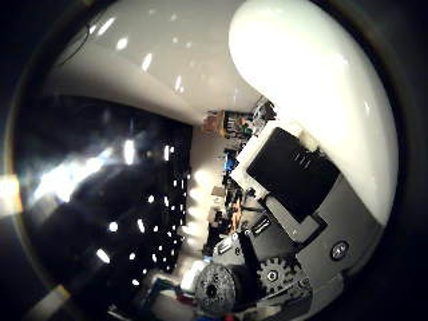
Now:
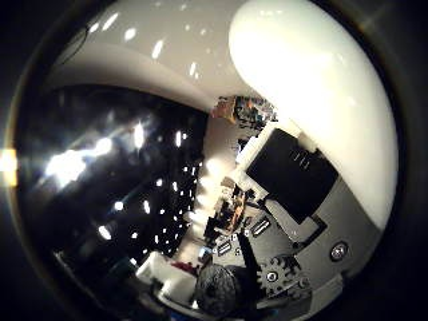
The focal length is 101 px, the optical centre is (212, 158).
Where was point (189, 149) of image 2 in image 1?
[177, 161]
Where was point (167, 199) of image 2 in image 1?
[160, 215]
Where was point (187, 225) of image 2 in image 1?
[182, 240]
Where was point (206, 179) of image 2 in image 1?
[196, 191]
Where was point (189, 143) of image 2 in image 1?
[177, 156]
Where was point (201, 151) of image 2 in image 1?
[188, 164]
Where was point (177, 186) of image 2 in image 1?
[168, 201]
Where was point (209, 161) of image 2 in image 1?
[197, 172]
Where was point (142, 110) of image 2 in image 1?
[130, 125]
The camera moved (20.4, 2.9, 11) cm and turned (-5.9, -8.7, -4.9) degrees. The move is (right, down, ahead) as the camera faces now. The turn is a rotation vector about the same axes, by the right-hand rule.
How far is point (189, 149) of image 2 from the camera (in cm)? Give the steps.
In image 1: (177, 161)
Lens distortion: small
Without the rotation = (177, 161) rotated by (5.9, 8.7, 4.9) degrees = (194, 148)
Parallax in x = 194 − 189 = 5 px, too small to triangulate
Depth ≈ 549.3 cm
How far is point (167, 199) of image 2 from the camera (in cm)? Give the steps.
In image 1: (160, 215)
Lens distortion: too large to triangulate
Depth ≈ 485.1 cm
